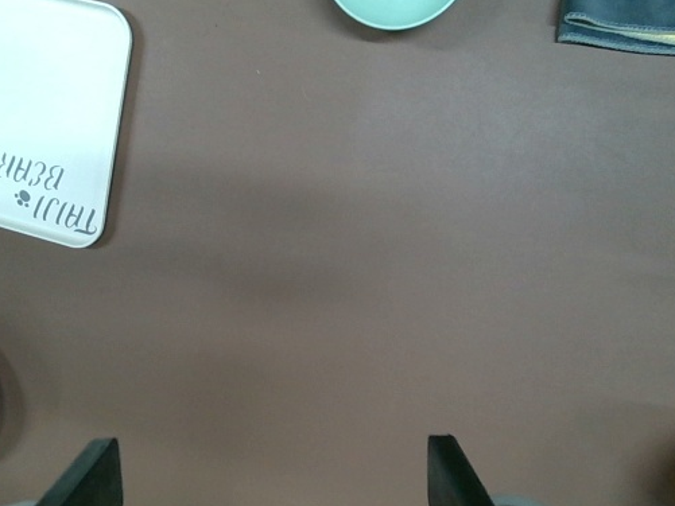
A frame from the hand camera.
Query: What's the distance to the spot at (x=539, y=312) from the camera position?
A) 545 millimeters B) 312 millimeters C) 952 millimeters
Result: A
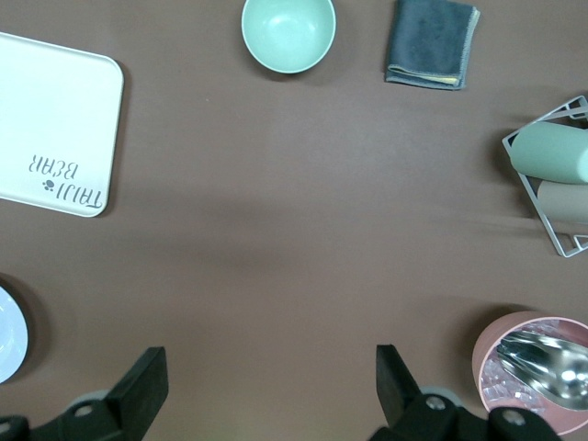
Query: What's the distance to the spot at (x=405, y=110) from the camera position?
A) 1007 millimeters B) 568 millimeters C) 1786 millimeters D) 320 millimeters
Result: B
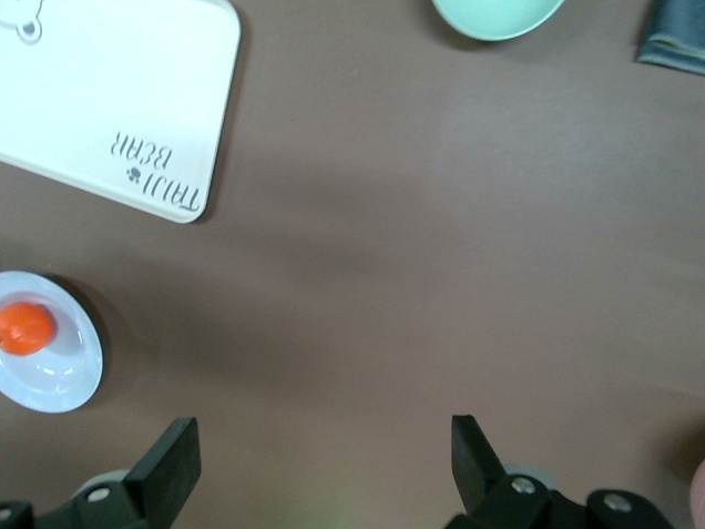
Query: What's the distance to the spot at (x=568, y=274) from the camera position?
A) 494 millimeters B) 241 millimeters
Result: A
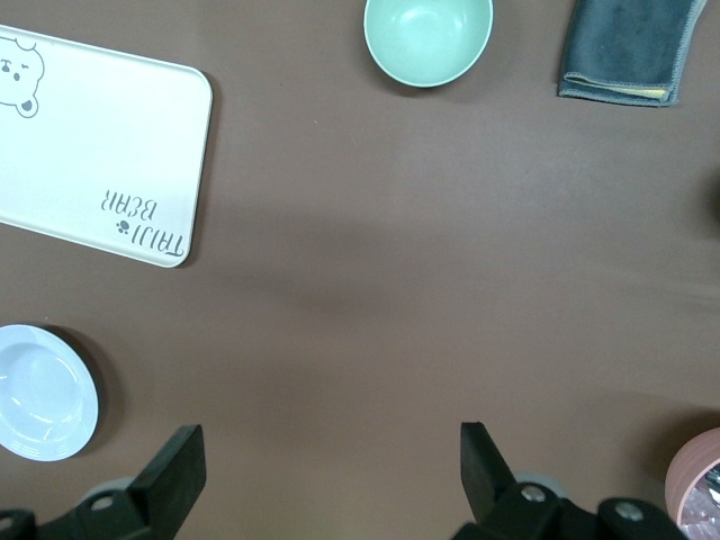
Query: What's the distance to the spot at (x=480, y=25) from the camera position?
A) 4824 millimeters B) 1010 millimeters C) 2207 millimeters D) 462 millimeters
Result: D
